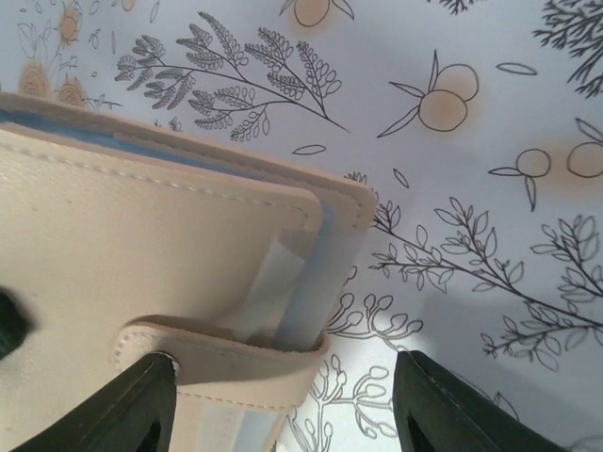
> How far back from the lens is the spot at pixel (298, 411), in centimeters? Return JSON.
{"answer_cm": 12.6}
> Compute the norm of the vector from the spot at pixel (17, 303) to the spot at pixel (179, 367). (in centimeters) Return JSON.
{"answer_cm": 3.9}
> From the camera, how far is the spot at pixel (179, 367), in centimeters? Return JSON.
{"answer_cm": 9.1}
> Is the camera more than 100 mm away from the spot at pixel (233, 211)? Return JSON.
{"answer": false}
